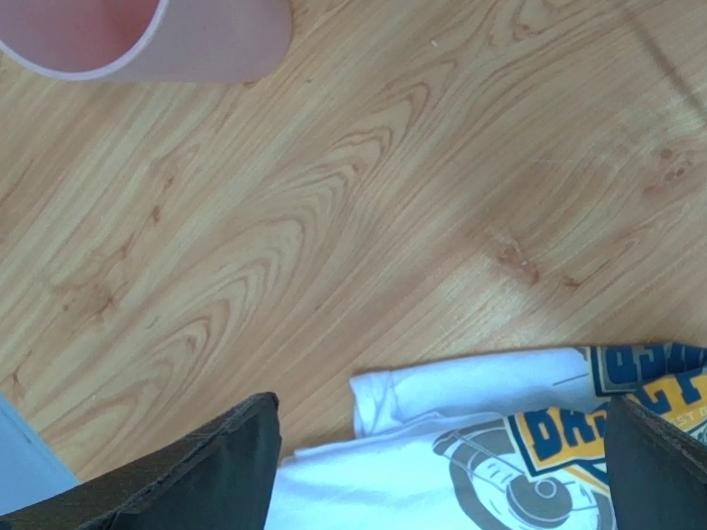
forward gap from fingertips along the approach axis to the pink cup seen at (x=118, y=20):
8.6 in
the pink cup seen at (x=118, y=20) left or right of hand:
Left
